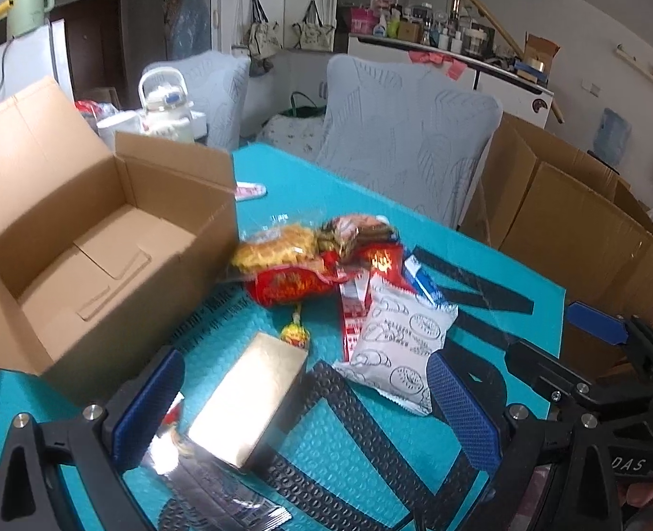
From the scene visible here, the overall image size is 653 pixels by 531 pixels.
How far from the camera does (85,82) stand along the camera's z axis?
2.035 meters

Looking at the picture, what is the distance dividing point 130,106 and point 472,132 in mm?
3854

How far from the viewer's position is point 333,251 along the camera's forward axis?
0.996 feet

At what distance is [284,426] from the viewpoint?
0.197 m

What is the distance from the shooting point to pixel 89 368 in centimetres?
14.8

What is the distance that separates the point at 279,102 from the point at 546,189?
7.000ft

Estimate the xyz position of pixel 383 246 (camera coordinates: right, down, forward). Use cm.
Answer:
(5.9, -1.9, 29.6)

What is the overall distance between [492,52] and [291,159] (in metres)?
1.482

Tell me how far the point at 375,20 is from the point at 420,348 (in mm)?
1810

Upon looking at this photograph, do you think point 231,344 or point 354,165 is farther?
point 354,165

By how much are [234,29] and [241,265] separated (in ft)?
6.543

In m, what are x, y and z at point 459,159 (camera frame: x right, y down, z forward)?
(0.298, -0.231, 0.578)

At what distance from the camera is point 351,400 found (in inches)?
8.60

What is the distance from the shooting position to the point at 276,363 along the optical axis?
0.198 metres

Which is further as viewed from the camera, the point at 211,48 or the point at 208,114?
the point at 211,48

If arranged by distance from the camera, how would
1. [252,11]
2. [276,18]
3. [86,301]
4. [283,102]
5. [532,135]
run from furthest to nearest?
[283,102], [276,18], [252,11], [532,135], [86,301]

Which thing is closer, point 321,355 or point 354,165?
point 321,355

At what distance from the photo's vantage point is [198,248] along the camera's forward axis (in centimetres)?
22.2

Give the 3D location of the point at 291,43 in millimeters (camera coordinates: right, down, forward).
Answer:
(-239, -1754, 1830)

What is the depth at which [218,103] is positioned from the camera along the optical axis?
22.65 inches

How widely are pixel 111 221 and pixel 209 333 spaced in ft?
0.812

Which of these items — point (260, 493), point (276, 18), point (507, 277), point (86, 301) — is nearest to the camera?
point (260, 493)

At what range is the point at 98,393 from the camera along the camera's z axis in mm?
161
